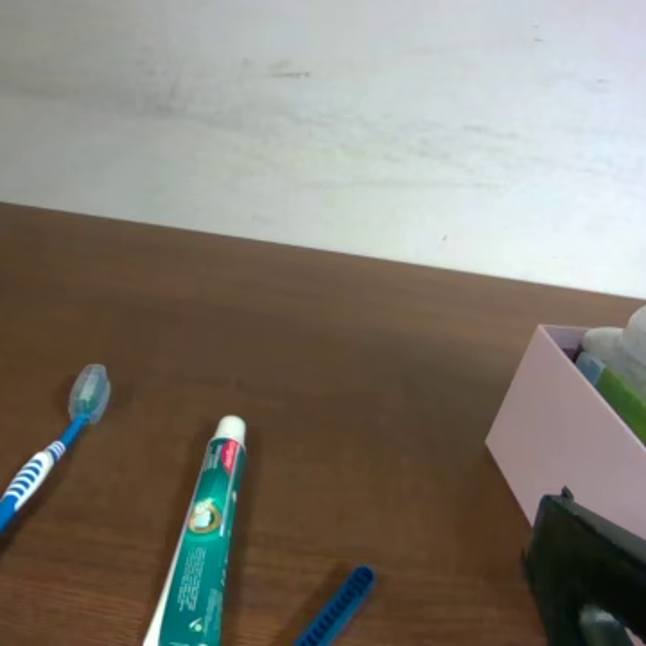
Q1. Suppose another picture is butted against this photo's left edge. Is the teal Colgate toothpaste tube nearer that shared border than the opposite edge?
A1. yes

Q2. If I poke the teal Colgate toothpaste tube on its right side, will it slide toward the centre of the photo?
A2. no

